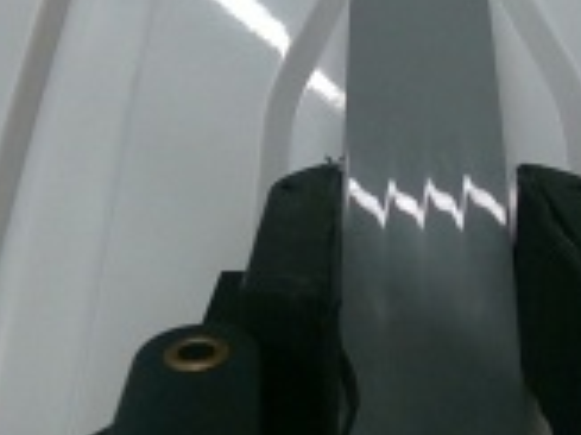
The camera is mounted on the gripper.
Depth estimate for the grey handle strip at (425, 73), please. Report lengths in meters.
roughly 0.138 meters

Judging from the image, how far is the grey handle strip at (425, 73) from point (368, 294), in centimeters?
roughly 4.9 centimeters

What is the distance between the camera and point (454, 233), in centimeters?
roughly 11.4 centimeters

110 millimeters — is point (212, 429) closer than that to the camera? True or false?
true

